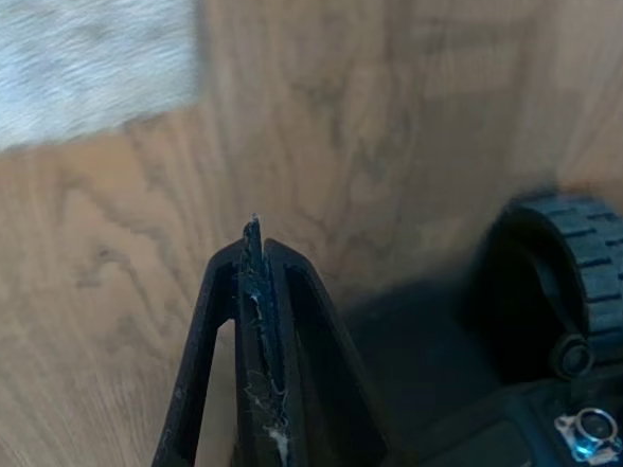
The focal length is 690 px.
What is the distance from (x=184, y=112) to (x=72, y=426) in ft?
1.28

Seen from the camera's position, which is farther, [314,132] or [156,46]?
[314,132]

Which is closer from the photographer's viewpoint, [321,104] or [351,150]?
[321,104]

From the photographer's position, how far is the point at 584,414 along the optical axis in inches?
16.98

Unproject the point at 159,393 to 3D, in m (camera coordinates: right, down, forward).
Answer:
(-0.152, 0.160, 0.655)

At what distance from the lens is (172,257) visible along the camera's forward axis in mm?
520

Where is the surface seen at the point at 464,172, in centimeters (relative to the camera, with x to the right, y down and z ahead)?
(11.1, -4.4, 54.4)

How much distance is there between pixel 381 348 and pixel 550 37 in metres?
0.26

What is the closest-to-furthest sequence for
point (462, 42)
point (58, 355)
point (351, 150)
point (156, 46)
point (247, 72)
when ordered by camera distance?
point (156, 46)
point (247, 72)
point (462, 42)
point (351, 150)
point (58, 355)

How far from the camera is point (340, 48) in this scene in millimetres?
430

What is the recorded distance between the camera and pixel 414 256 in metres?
0.61

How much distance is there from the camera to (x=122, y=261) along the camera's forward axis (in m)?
0.51

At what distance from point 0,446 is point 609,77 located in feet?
2.05

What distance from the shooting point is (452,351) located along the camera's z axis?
54.4cm

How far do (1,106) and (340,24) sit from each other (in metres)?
0.20

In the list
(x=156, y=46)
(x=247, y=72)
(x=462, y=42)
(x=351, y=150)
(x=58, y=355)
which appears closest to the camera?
(x=156, y=46)

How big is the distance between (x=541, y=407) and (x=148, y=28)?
31.6 cm

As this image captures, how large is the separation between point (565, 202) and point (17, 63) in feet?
1.31

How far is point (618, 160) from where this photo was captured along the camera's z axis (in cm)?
58.6

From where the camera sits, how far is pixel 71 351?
1.859 ft

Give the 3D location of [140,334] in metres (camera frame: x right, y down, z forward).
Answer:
(-0.151, 0.088, 0.577)

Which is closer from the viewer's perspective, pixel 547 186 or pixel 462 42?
pixel 462 42

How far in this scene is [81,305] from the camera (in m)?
0.53
